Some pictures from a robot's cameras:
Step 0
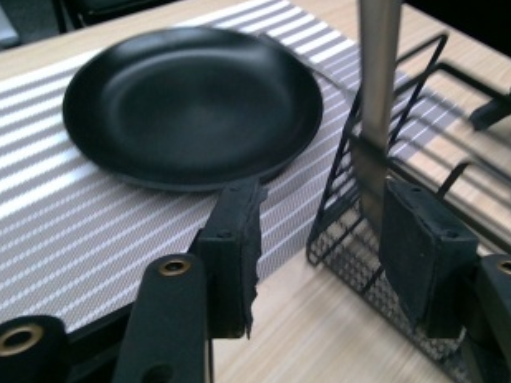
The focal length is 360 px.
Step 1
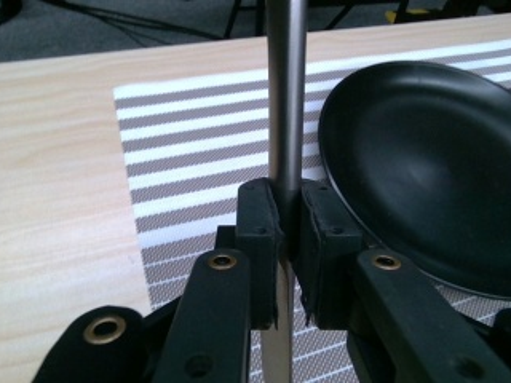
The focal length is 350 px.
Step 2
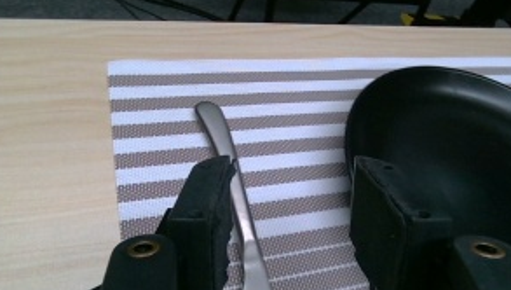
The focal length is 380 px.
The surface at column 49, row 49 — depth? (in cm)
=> Its depth is about 27.7 cm.
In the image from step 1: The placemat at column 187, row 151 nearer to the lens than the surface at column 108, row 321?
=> no
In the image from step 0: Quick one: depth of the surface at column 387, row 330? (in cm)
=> Somewhere near 21.9 cm.
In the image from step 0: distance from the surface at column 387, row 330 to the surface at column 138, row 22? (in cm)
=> Around 41.1 cm.
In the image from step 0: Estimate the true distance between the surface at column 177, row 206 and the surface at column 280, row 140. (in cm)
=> That's roughly 9.8 cm.
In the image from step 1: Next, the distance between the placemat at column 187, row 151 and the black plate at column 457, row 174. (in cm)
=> Close to 21.1 cm.
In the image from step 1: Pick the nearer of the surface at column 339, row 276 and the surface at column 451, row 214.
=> The surface at column 339, row 276, by the look of it.
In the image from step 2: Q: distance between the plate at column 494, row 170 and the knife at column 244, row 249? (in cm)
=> That's roughly 19.3 cm.
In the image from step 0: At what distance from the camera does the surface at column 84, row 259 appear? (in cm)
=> 24.7 cm or so.
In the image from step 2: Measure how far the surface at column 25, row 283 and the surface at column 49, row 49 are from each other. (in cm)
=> Close to 17.0 cm.
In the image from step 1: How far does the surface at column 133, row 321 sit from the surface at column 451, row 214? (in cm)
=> Looks like 25.0 cm.
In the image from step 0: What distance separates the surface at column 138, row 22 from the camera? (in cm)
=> Roughly 42.4 cm from the viewpoint.
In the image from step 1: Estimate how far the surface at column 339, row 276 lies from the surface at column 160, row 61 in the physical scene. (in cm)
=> Around 29.3 cm.
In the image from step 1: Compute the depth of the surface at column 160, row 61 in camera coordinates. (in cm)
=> Maybe 31.6 cm.
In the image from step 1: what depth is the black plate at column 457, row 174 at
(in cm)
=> I'd estimate 27.0 cm.
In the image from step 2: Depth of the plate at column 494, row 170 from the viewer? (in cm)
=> About 27.0 cm.
